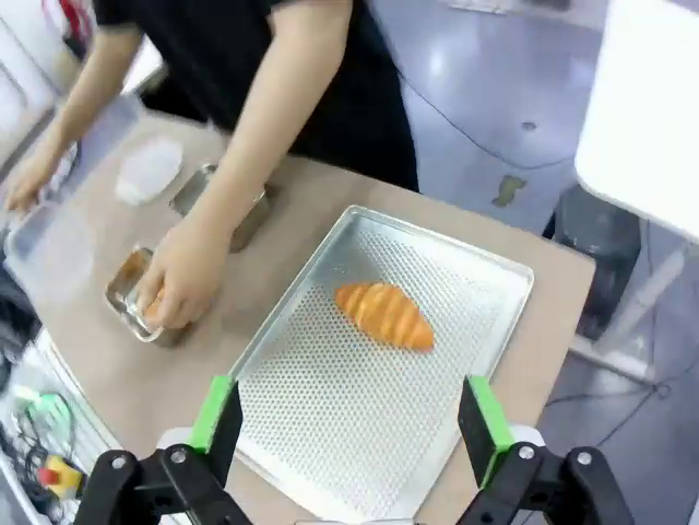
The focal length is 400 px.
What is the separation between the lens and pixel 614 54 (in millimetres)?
720

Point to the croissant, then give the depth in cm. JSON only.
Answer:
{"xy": [384, 313], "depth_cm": 48.3}

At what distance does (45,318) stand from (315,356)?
66.6cm

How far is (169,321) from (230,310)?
140 millimetres

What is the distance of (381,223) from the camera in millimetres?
606

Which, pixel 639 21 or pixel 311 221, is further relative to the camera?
pixel 639 21

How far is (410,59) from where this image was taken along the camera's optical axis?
92.33 inches

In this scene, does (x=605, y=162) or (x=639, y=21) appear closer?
(x=605, y=162)

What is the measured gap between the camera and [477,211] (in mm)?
1662

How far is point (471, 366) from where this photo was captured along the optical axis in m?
0.466

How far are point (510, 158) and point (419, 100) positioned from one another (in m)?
0.672

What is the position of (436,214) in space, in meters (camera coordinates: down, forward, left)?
(-0.085, 0.593, -0.132)

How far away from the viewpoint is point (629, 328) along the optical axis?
955 mm

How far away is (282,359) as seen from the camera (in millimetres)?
531

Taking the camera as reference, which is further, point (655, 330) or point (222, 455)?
point (655, 330)

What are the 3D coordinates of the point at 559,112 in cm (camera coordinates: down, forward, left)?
(-87.1, 185.0, -115.5)

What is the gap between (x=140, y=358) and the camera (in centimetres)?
58.9

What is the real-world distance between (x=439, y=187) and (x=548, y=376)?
143.9cm
